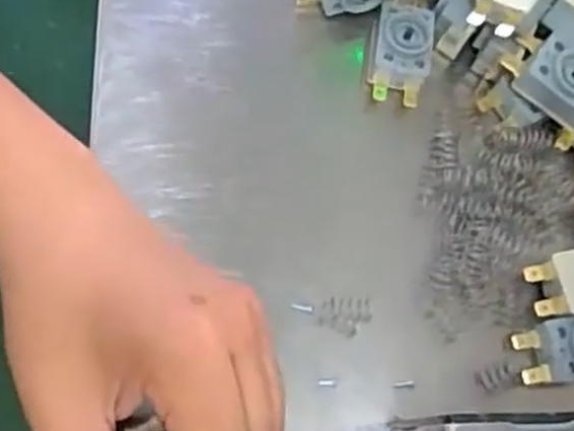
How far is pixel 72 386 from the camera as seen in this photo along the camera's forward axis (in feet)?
0.866

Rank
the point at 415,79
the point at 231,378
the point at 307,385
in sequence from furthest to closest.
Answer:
the point at 415,79 > the point at 307,385 > the point at 231,378

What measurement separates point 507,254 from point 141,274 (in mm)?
173

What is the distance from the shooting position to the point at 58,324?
26.1cm

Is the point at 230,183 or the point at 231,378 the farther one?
the point at 230,183

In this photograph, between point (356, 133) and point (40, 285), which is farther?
point (356, 133)

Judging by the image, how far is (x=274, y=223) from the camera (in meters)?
0.349

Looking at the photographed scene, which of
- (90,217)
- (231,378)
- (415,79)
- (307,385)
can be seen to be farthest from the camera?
(415,79)

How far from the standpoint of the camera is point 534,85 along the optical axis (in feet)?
1.147

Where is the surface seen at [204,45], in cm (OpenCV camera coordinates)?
(-3.9, -8.1, 37.1)

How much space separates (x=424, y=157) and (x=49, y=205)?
17.1cm

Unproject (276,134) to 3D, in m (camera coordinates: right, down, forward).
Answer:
(-0.005, -0.038, 0.364)

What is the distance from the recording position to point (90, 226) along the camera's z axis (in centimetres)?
27.8

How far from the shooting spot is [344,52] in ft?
1.265

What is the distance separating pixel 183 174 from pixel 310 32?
0.099 metres

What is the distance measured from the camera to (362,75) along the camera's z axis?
376 millimetres

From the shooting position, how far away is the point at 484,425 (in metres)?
0.256

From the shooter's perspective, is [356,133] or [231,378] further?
[356,133]

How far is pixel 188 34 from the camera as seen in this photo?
0.372 metres

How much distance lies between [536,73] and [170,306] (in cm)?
19.7

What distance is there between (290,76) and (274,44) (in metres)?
0.018

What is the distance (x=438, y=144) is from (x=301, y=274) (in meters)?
0.089

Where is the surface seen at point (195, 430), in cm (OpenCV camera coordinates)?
(-2.8, 6.5, 24.2)
